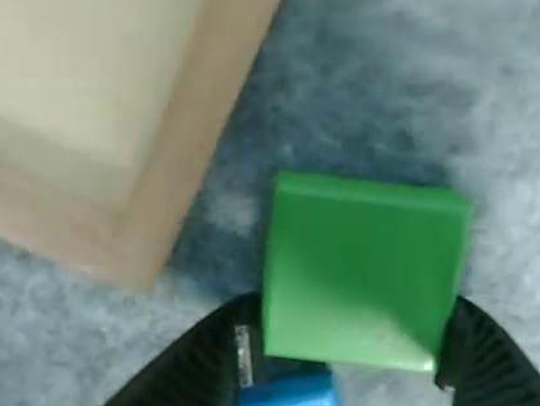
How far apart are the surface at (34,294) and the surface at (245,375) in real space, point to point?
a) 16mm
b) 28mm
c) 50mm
c
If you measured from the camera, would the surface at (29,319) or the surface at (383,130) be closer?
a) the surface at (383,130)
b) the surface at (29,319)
a
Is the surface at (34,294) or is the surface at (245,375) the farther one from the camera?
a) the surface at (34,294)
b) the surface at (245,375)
a
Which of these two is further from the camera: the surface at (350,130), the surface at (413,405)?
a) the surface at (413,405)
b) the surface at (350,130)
a
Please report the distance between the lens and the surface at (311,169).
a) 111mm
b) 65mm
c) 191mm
a
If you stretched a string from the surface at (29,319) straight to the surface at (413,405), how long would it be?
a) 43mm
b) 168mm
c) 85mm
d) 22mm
c
